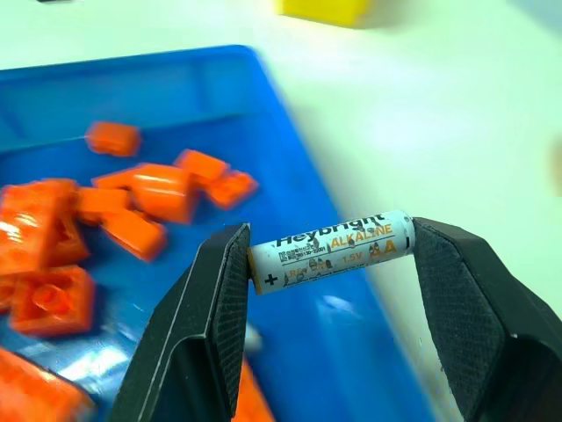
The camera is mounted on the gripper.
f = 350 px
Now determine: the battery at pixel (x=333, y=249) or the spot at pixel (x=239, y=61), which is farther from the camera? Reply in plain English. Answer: The spot at pixel (x=239, y=61) is deeper.
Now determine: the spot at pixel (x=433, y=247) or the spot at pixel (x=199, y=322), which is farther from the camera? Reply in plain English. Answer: The spot at pixel (x=433, y=247) is deeper.
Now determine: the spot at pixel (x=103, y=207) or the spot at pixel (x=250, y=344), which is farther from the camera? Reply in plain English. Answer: The spot at pixel (x=103, y=207) is deeper.
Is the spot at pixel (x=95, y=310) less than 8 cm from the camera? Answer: No.
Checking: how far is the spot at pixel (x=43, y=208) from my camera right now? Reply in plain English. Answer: 19.1 cm or so.
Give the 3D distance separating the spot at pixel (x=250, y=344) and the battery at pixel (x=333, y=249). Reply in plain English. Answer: It comes to 10.1 cm.
